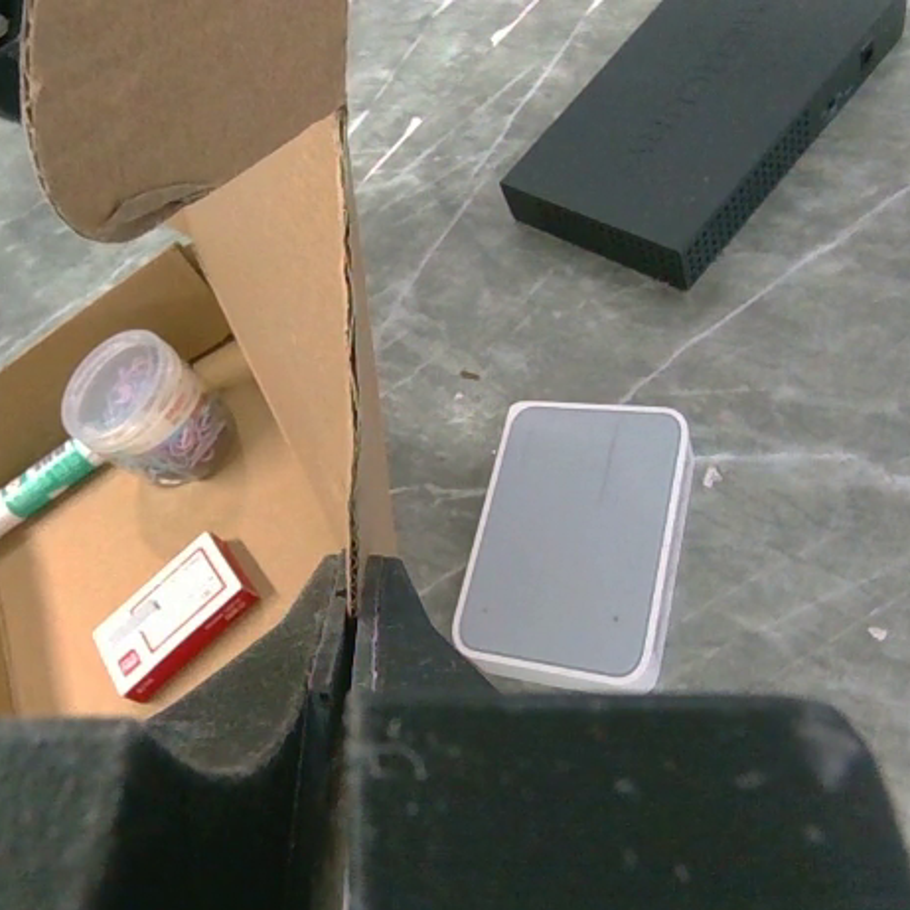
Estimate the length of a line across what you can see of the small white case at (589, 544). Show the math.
Actual size ≈ 7.1 cm
Endpoints: (479, 525), (677, 559)
Size in pixels = √((677 - 479)² + (559 - 525)²) = 201 px
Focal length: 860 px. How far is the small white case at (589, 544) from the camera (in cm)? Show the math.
Distance = focal length · actual size / size in pixels = 860 · 7.1 / 201 = 30.4 cm
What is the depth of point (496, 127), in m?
0.450
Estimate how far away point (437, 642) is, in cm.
10.0
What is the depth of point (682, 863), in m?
0.030
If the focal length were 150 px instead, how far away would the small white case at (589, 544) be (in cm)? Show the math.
Distance = focal length · actual size / size in pixels = 150 · 7.1 / 201 = 5.3 cm
